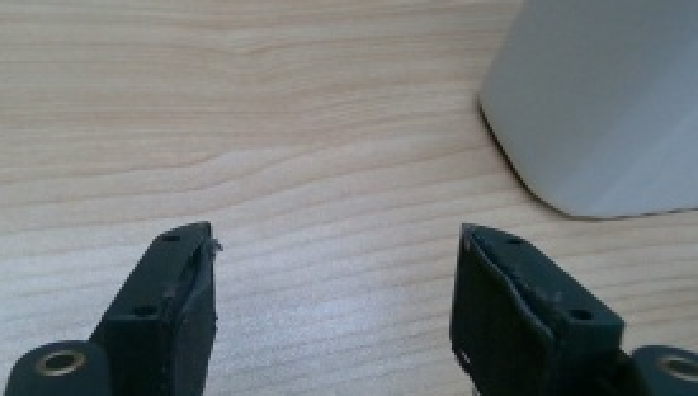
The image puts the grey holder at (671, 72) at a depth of 150 millimeters.
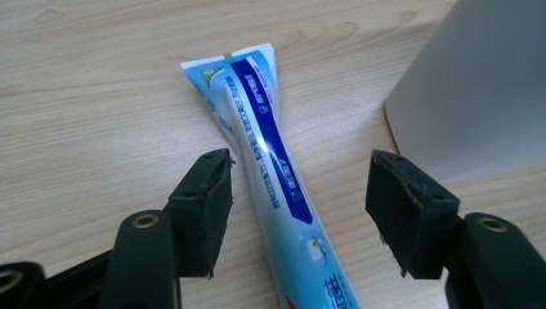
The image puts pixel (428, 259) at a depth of 73 millimeters.
